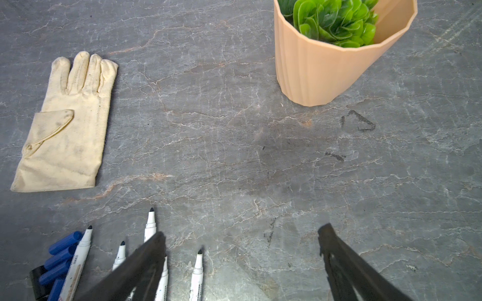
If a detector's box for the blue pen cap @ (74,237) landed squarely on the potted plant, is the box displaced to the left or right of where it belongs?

right

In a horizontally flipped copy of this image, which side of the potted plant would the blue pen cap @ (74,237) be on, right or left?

right

